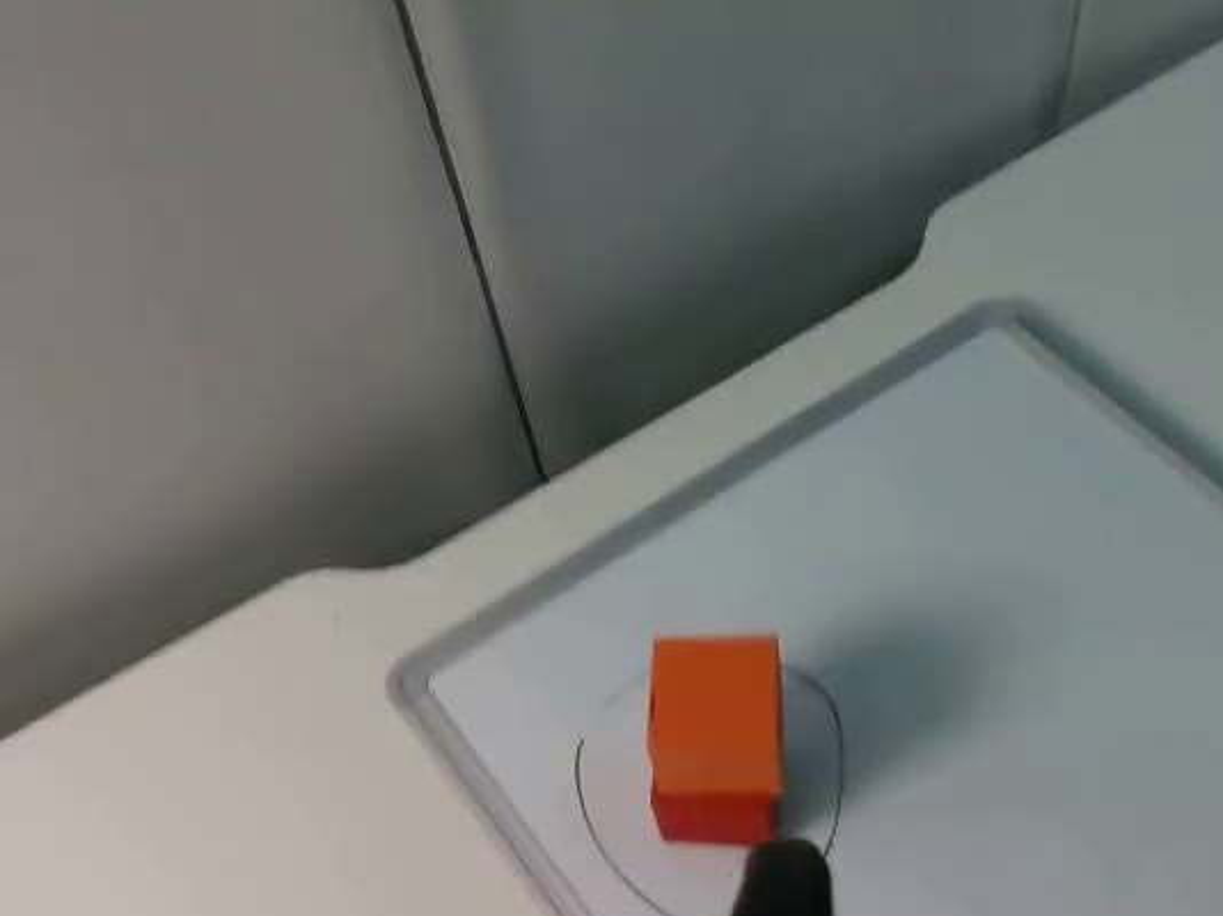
the circle depth value	60.7 cm
line length the circle at x=690, y=882 to the orange cube at x=715, y=729	10.7 cm
the orange cube measured width	5.0 cm
distance camera to the orange cube	53.3 cm
